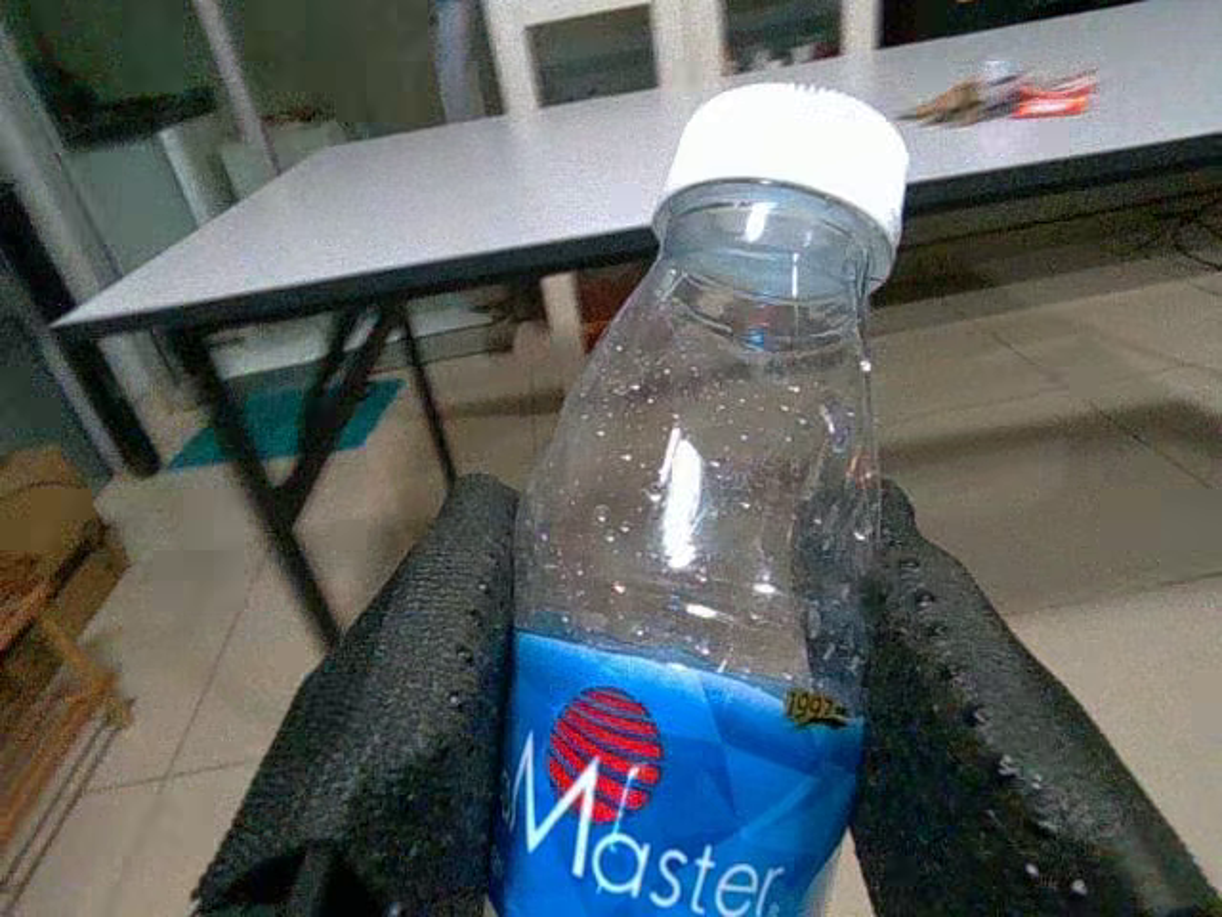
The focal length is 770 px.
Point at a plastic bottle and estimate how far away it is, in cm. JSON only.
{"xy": [697, 520], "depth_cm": 7.2}
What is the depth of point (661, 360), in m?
0.081
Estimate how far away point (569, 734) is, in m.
0.066
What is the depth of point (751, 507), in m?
0.073
